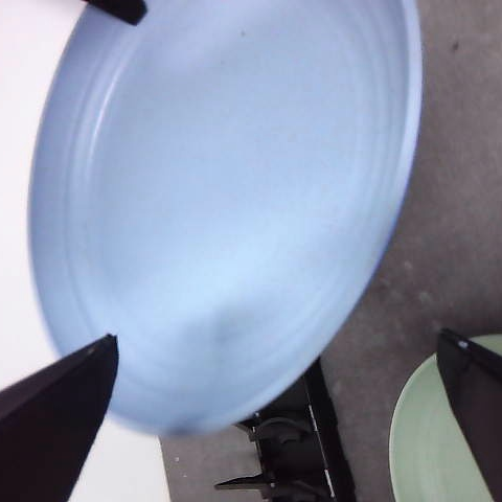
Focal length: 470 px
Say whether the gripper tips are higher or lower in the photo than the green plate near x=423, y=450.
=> Higher.
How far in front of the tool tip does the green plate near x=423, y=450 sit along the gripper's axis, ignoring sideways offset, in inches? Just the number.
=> 6.2
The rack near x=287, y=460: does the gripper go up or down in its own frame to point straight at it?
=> down
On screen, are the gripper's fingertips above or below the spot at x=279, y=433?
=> Above.
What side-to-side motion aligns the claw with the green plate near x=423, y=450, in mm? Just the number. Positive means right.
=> 104
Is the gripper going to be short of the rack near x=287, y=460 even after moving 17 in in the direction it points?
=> No.
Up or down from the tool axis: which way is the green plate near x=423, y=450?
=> down
